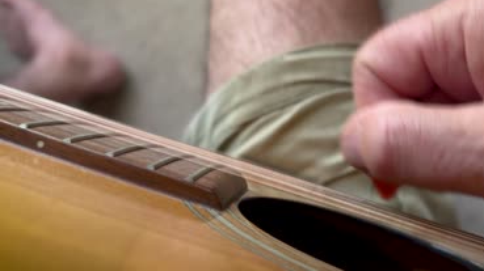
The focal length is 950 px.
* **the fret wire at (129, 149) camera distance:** 56.0 cm
